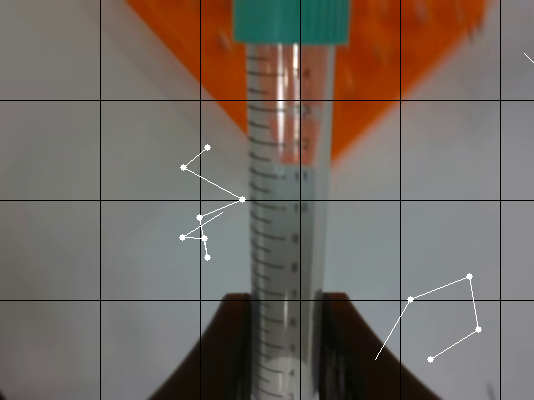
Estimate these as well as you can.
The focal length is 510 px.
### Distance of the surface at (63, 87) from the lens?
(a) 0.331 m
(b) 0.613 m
(a)

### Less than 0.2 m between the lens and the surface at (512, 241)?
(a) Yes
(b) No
(b)

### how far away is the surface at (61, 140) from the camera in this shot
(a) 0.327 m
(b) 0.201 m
(a)

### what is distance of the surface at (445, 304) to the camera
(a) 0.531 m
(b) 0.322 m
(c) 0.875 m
(b)

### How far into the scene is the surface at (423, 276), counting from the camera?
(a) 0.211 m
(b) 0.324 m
(b)

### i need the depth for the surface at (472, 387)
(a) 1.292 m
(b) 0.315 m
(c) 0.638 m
(b)

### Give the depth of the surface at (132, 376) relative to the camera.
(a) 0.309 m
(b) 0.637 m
(a)

